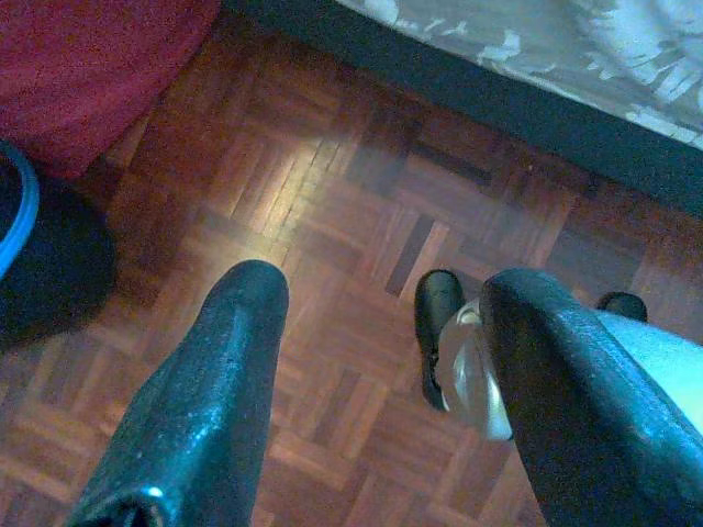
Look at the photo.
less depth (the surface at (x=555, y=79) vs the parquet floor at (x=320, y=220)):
surface at (x=555, y=79)
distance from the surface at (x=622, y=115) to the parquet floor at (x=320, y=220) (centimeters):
39.2
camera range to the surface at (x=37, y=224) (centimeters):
43.1
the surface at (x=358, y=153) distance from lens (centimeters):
64.7
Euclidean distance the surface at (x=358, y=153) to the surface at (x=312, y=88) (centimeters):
11.6
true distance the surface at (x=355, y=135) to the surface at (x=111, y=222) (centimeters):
38.5
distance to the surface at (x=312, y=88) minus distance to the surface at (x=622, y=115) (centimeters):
22.5
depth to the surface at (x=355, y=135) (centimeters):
64.6
